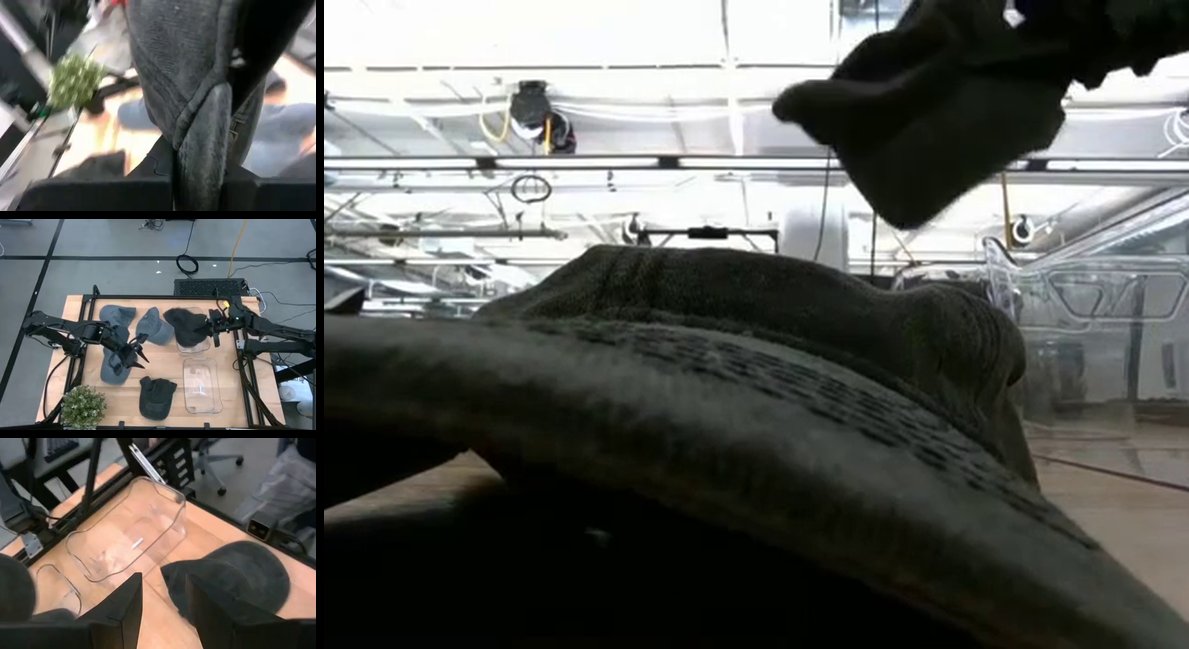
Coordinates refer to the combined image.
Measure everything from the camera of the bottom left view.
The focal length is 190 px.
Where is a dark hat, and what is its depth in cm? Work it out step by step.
Pixel: (230, 573)
Endpoints: (166, 582), (288, 575)
Span in the image = sqrt((288 - 166)^2 + (582 - 575)^2) = 122 px
Real span: about 21.2 cm
Distance from the camera = focal length * real span / span in the image = 190 * 21.2 / 122 = 33.0 cm
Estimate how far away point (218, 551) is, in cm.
38.7
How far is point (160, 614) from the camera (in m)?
0.376
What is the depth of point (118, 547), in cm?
50.8
